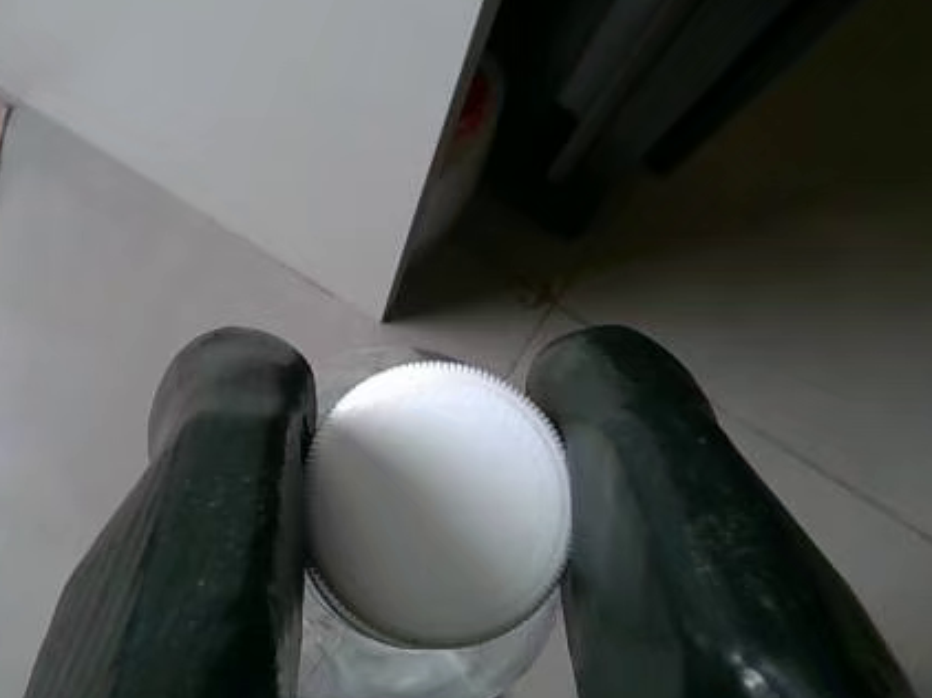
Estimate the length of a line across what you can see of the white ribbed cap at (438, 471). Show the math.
Actual size ≈ 2.7 cm
Edges: (438, 363), (438, 646)
Apparent size = 646 - 363 = 283 px
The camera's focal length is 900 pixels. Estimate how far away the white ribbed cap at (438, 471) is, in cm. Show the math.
Distance from the camera = focal length * actual size / apparent size = 900 * 2.7 / 283 = 8.6 cm
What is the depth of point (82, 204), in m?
0.708
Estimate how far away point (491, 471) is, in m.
0.083
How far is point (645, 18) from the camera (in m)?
0.408
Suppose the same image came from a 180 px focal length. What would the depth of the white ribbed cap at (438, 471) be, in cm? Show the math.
Distance from the camera = focal length * actual size / apparent size = 180 * 2.7 / 283 = 1.7 cm
